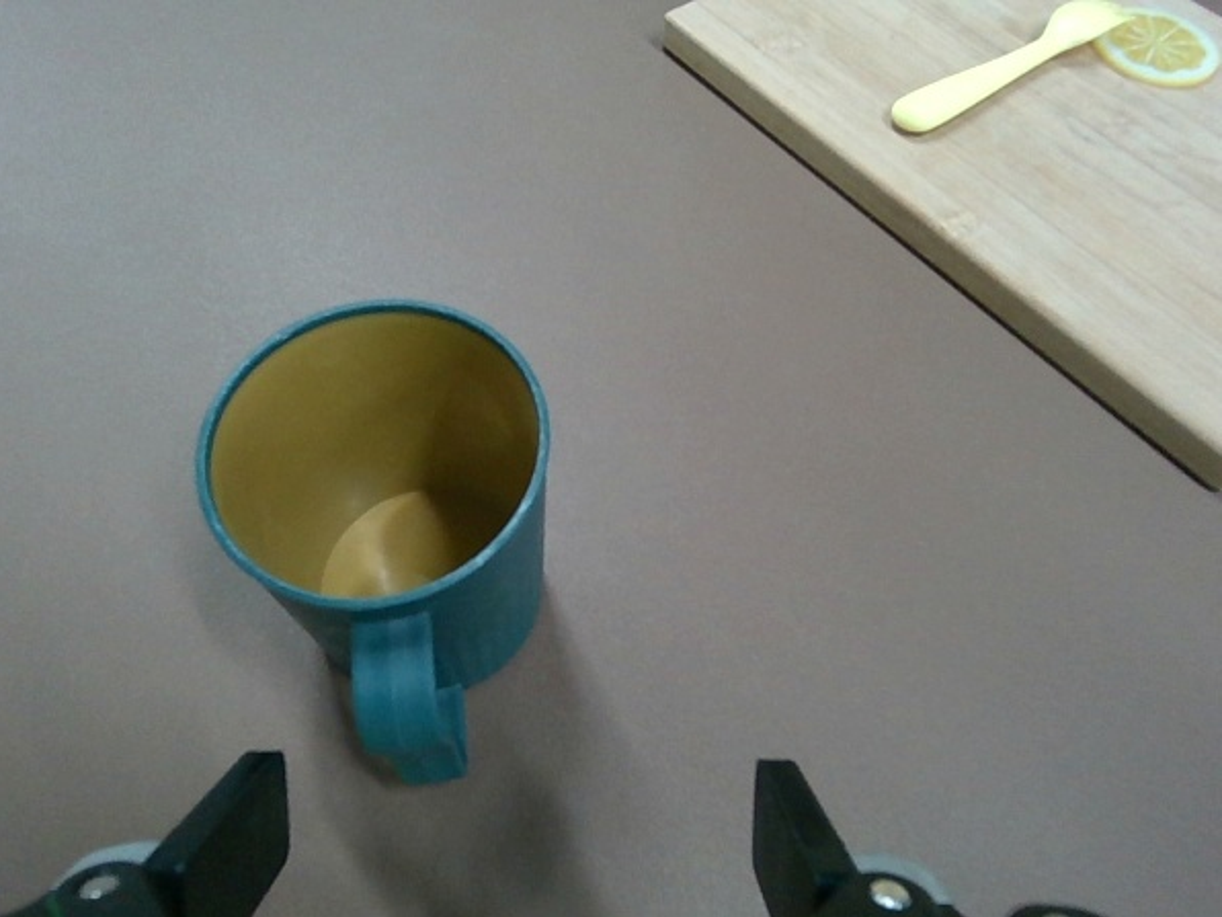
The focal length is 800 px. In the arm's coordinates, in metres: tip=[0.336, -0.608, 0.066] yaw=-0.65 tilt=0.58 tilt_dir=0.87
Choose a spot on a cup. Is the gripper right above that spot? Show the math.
Cup: at (372, 452)
Where the gripper would land: (531, 839)
Gap right in the picture ≈ -0.051 m
Gap up in the picture ≈ 0.111 m
Picture right, in the arm's axes = (cos(yaw), sin(yaw)) = (cos(-0.65), sin(-0.65)) = (0.796, -0.605)
Picture up, in the arm's axes = (-sin(yaw), cos(yaw)) = (0.605, 0.796)
Move = gap right × picture right + gap up × picture up = -0.051 × (0.796, -0.605) + 0.111 × (0.605, 0.796) = (0.027, 0.119) m
Target = tip + move = (0.336, -0.608) + (0.027, 0.119) = (0.363, -0.489) m
Length of the move = √(0.027² + 0.119²) = 0.122 m
Lined up (within 0.02 m)? 0.122 ≥ 0.02, so no
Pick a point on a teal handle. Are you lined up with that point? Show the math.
Teal handle: at (409, 716)
Where the gripper would land: (531, 839)
Gap right in the picture ≈ -0.024 m
Gap up in the picture ≈ 0.017 m
Picture right, in the arm's axes = (cos(yaw), sin(yaw)) = (cos(-0.65), sin(-0.65)) = (0.796, -0.605)
Picture up, in the arm's axes = (-sin(yaw), cos(yaw)) = (0.605, 0.796)
Move = gap right × picture right + gap up × picture up = -0.024 × (0.796, -0.605) + 0.017 × (0.605, 0.796) = (-0.009, 0.028) m
Target = tip + move = (0.336, -0.608) + (-0.009, 0.028) = (0.327, -0.580) m
Length of the move = √((-0.009)² + 0.028²) = 0.029 m
Lined up (within 0.02 m)? 0.029 ≥ 0.02, so no
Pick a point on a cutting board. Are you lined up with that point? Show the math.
Cutting board: at (1065, 200)
Where the gripper would land: (531, 839)
Gap right in the picture ≈ 0.229 m
Gap up in the picture ≈ 0.252 m
Picture right, in the arm's axes = (cos(yaw), sin(yaw)) = (cos(-0.65), sin(-0.65)) = (0.796, -0.605)
Picture up, in the arm's axes = (-sin(yaw), cos(yaw)) = (0.605, 0.796)
Move = gap right × picture right + gap up × picture up = 0.229 × (0.796, -0.605) + 0.252 × (0.605, 0.796) = (0.335, 0.062) m
Target = tip + move = (0.336, -0.608) + (0.335, 0.062) = (0.671, -0.546) m
Length of the move = √(0.335² + 0.062²) = 0.341 m
Lined up (within 0.02 m)? 0.341 ≥ 0.02, so no
